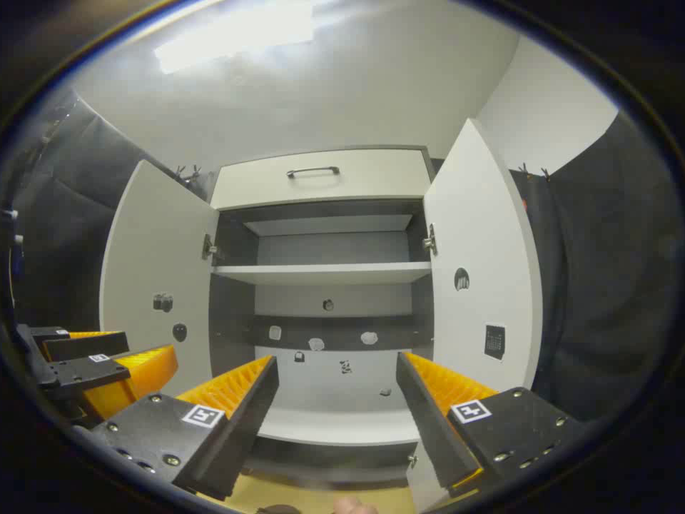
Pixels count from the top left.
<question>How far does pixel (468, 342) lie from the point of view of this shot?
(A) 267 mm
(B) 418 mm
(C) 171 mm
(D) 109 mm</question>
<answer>A</answer>
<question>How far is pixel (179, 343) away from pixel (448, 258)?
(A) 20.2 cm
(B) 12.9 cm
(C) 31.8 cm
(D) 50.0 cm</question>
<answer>D</answer>
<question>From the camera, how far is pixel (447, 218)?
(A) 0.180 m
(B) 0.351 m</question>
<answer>B</answer>
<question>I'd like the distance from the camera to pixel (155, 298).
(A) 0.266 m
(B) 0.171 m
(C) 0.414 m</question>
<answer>A</answer>
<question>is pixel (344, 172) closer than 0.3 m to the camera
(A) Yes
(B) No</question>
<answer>B</answer>
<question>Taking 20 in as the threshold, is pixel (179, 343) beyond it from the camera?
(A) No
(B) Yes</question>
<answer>A</answer>
